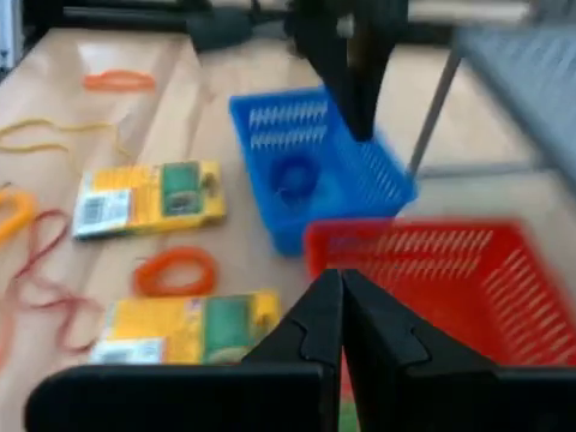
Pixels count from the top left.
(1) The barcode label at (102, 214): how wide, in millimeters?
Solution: 41 millimeters
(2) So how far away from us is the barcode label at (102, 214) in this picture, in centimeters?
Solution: 30.7 centimeters
